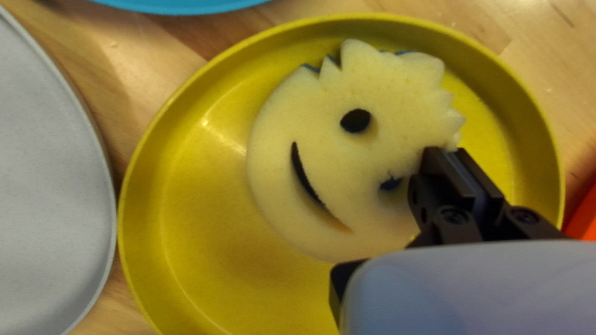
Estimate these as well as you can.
How far does the spot at (x=257, y=141) lie from the point of view of this shot? Report lengths in cm.

The camera is 17.2 cm from the spot at (x=257, y=141).

Which is farther from the spot the photo was taken from, the spot at (x=389, y=234) or the spot at (x=355, y=46)?

I think the spot at (x=389, y=234).

Depth reading at the spot at (x=574, y=91)? Report lengths in cm.

19.8 cm or so.

The spot at (x=190, y=63) or the spot at (x=287, y=328): which one is farther away from the camera?

I think the spot at (x=287, y=328).

The spot at (x=138, y=262) is how far from the camera? Report lengths in cm.

Roughly 20.0 cm.

What's the distance between the spot at (x=389, y=234) and the spot at (x=287, y=328)? Report lengths in cm.

Best guess: 11.8 cm.

